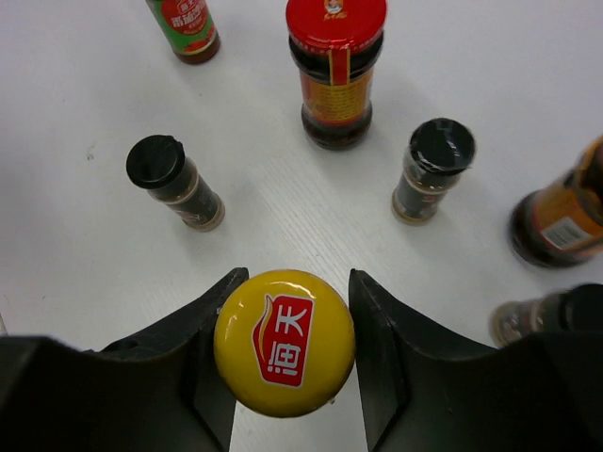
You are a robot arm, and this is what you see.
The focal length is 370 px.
what is distance of the slim sauce bottle @ (285, 342) to the camera
Use centimeters. Leave out the unit.

8.2

Which one is more in the foreground, the point at (495, 159) or the red-lidded jar @ (336, 56)?

red-lidded jar @ (336, 56)

Range to the point at (276, 182) in centimeters? Leave out the unit.

34.9

Please compare the point at (154, 168) and the point at (512, 102) and say which is nearer to the camera.

point at (154, 168)

What's the range from the camera to the point at (290, 153) in centimeters? Leave out the unit.

35.7

